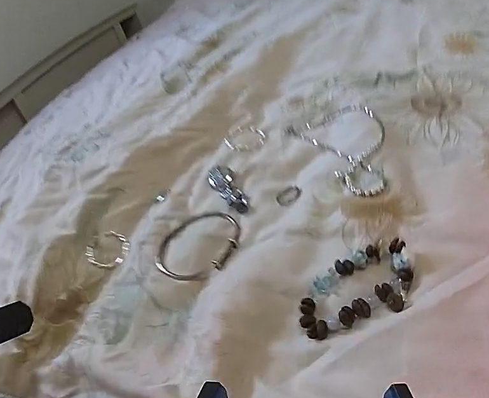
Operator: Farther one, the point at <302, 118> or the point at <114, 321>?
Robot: Farther: the point at <302, 118>
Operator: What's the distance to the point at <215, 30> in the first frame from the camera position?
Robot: 85.6 cm, roughly.
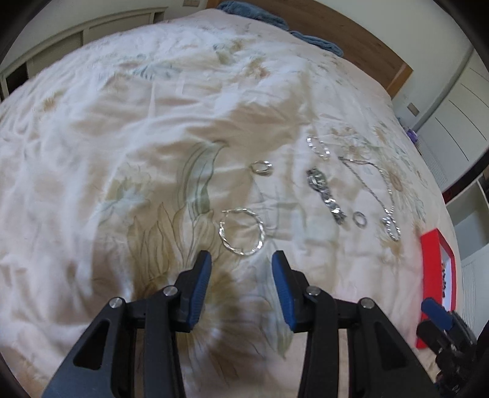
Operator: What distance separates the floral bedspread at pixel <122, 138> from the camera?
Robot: 13.1 cm from the camera.
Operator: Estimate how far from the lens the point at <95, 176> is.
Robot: Depth: 10.3 cm.
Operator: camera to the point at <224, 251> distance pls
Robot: Estimated at 13.2 cm.
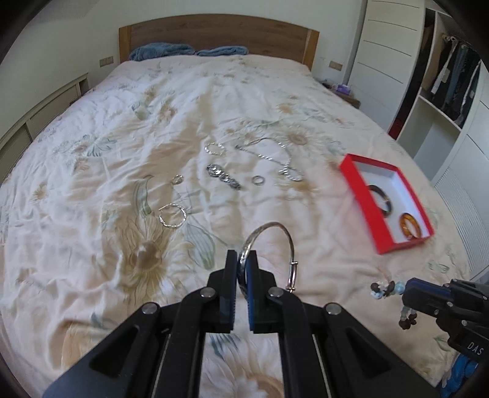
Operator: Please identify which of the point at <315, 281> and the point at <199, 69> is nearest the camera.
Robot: The point at <315, 281> is closer to the camera.
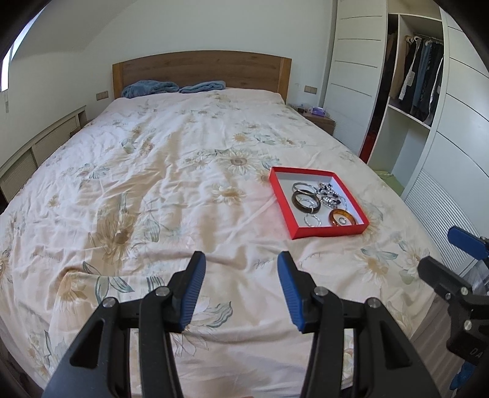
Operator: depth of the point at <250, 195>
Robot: It's roughly 45.1 cm from the lens.
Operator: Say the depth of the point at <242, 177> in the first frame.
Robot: 36.0 cm or so.
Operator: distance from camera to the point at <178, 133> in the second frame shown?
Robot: I'd estimate 14.1 cm.
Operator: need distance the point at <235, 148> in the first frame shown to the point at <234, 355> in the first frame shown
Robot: I'd say 23.4 cm.
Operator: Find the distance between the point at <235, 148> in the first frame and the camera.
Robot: The point at <235, 148> in the first frame sits about 40.2 cm away.
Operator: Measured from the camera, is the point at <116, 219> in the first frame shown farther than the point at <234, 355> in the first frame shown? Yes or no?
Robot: yes
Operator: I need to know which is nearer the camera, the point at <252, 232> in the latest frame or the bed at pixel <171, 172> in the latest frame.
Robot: The point at <252, 232> in the latest frame is closer.
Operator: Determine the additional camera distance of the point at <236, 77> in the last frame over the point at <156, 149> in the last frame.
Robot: 102.8 cm farther.
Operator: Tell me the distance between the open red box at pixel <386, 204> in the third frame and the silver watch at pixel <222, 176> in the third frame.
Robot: Roughly 34.4 cm.
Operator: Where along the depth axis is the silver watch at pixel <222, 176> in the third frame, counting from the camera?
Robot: Its depth is about 31.2 cm.
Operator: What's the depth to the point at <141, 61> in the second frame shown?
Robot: It's about 24.2 cm away.
